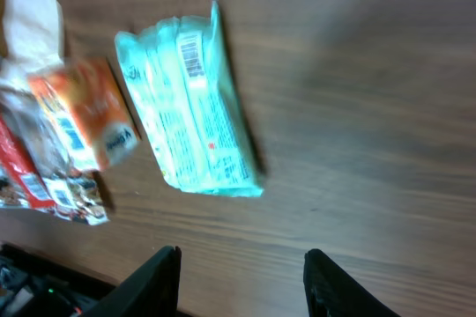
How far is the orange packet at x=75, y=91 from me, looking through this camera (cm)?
It's 19.0 cm away.
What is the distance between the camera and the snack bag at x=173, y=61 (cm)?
17.3 cm.
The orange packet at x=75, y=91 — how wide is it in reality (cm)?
It's about 5.2 cm across.
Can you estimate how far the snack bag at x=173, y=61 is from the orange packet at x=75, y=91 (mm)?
It comes to 74 mm.
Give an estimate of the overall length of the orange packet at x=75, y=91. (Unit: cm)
It comes to about 7.4 cm.
